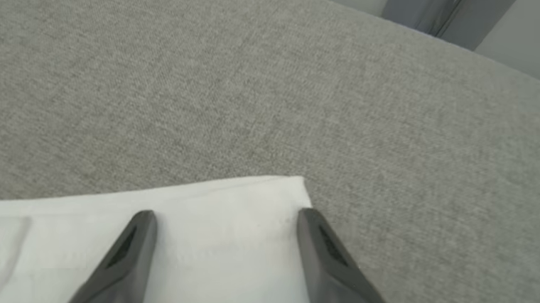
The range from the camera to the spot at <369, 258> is 0.097 m.
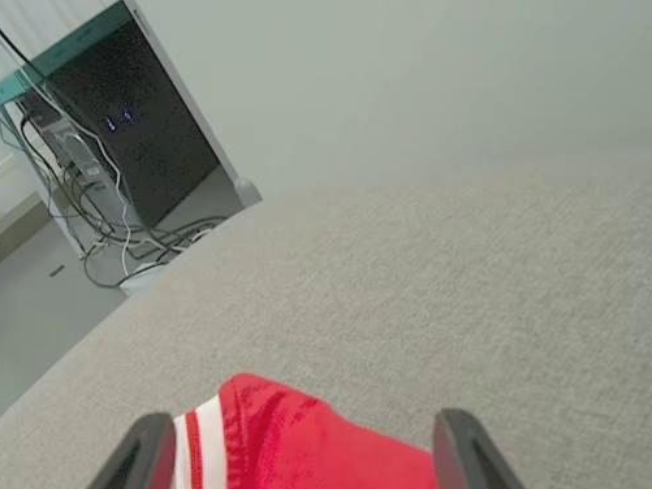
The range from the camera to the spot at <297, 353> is 0.325 m.
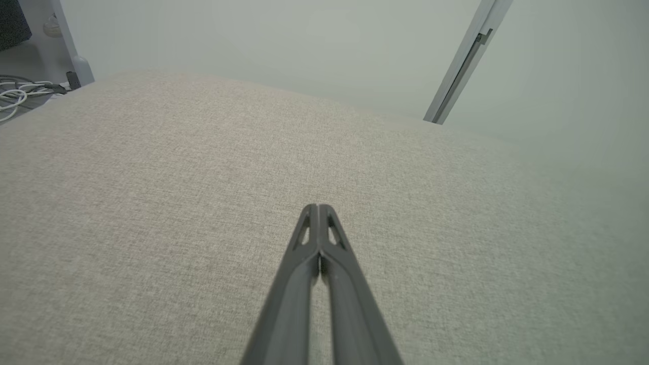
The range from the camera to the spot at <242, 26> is 0.580 m.
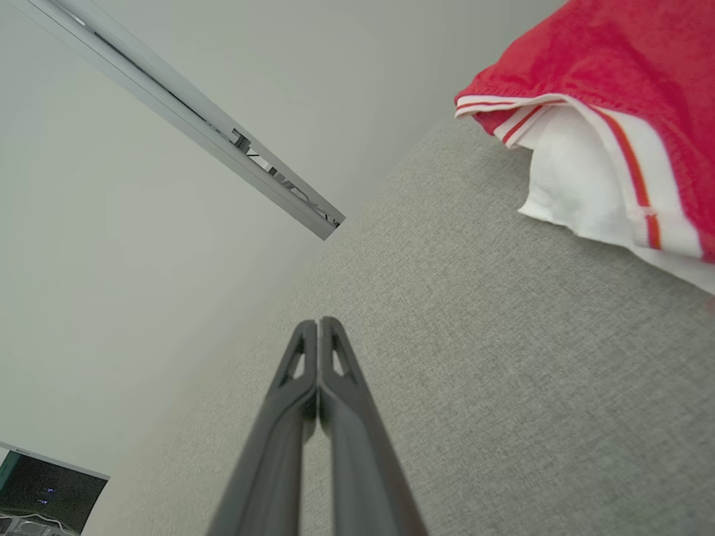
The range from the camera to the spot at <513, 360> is 0.174 m.
